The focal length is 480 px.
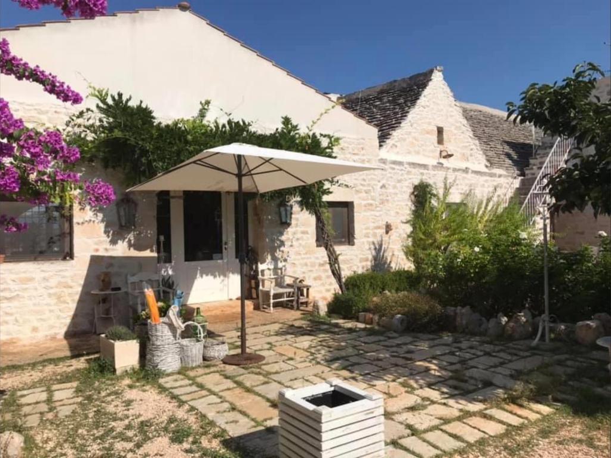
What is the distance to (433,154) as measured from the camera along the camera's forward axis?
40.3ft

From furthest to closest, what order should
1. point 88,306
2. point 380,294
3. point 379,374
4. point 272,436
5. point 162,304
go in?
point 380,294 > point 88,306 > point 162,304 > point 379,374 > point 272,436

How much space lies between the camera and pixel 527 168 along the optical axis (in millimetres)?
14465

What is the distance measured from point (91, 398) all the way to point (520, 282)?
5810mm

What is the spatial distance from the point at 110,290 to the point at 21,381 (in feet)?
7.16

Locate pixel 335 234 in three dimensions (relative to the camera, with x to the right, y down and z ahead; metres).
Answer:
(0.66, 0.13, 10.59)

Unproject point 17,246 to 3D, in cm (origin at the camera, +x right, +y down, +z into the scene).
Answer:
(-414, 26, 690)

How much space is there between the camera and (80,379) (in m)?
5.33

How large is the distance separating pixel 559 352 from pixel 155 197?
20.9 feet

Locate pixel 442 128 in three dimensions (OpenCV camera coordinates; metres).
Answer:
(3.56, -2.61, 12.49)

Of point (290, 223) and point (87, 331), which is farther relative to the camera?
point (290, 223)

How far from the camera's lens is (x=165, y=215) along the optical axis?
332 inches

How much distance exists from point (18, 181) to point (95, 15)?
47.5 inches

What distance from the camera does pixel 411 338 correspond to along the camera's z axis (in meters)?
6.95

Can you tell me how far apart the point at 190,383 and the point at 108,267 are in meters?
3.32

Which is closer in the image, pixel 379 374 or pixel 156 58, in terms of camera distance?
pixel 379 374

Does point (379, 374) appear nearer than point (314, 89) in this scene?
Yes

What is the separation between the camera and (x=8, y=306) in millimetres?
6829

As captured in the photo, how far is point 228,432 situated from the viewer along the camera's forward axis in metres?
3.86

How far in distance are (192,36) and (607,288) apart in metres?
7.65

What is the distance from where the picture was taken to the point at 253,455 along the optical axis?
3.47 m

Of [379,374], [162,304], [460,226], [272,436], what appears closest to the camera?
[272,436]

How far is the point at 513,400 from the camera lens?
442cm
